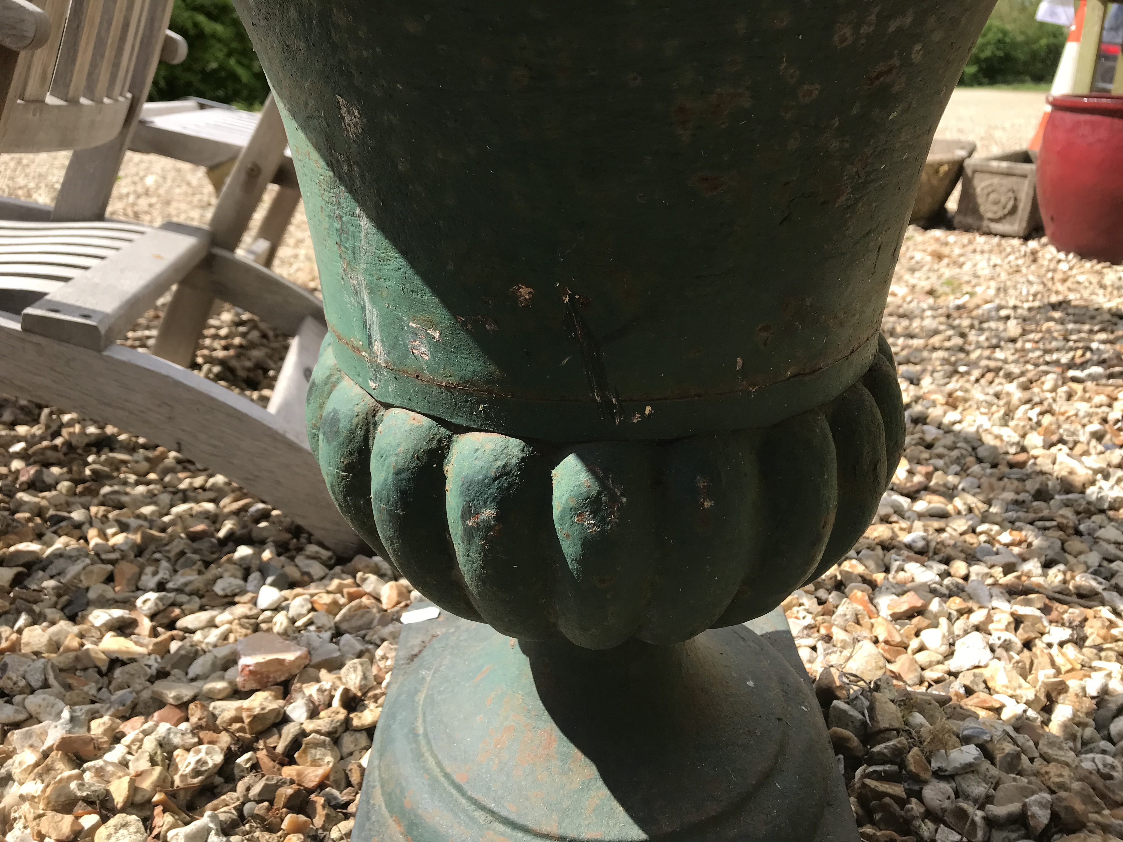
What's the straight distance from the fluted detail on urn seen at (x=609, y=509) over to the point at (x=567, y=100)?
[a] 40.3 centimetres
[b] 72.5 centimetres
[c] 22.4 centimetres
c

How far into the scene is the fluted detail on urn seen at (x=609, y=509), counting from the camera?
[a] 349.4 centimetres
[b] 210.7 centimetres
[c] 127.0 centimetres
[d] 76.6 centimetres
d

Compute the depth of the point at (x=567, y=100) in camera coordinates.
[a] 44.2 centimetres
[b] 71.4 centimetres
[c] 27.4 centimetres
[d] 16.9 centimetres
b

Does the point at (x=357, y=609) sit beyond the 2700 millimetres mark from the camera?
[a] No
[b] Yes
a

